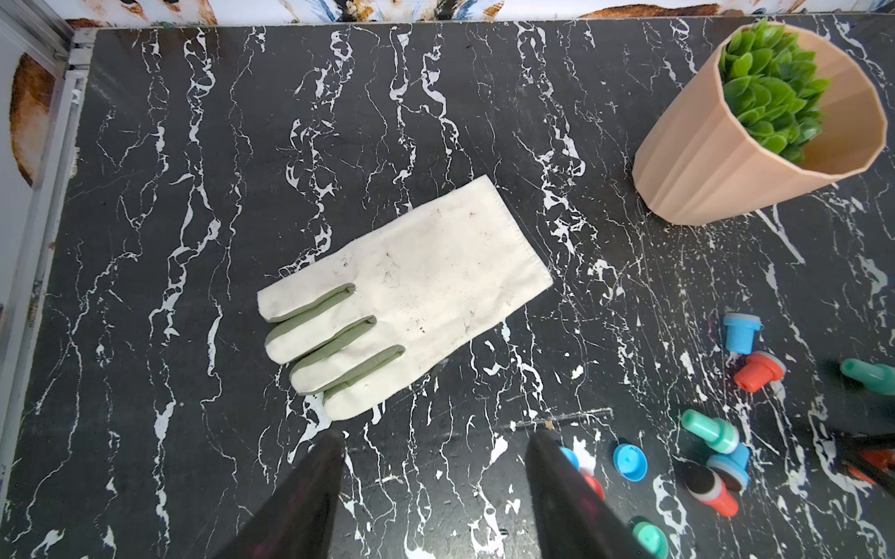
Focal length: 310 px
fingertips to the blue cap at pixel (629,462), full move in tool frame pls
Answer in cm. 16.9 centimetres to the right, then 17.6 centimetres down, then 11.2 centimetres forward.
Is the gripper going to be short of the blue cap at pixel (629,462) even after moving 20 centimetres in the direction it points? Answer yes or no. No.
